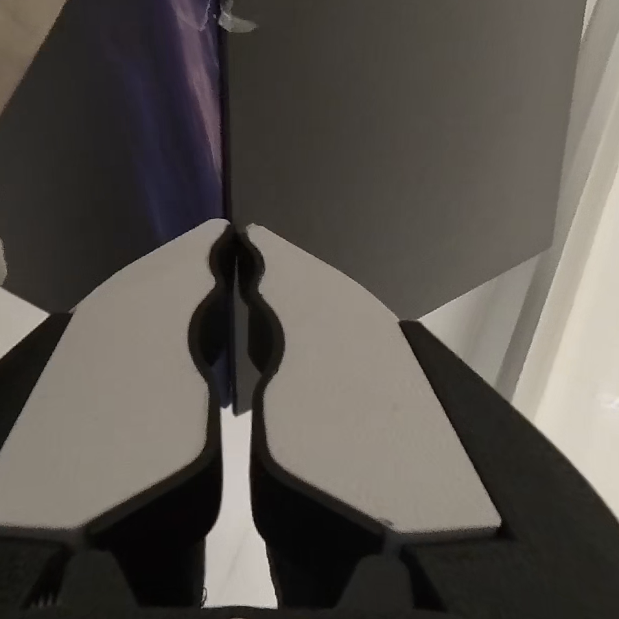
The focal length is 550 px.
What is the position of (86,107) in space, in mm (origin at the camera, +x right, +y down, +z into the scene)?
(-73, -66, 169)

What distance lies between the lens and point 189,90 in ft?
0.45

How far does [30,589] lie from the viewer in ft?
0.18

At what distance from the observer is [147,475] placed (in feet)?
0.22

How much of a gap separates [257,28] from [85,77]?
67mm

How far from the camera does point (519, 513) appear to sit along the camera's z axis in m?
0.07

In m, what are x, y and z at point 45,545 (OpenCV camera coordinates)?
(-0.029, 0.026, 0.060)

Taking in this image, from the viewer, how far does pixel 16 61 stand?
8.7 cm

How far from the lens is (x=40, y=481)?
0.07m

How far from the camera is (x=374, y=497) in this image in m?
0.07

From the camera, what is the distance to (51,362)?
0.08 metres

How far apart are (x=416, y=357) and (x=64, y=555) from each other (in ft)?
0.19

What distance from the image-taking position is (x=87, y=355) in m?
0.08

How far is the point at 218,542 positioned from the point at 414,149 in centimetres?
44.0

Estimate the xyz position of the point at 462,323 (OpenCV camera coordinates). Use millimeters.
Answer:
(132, 11, 518)
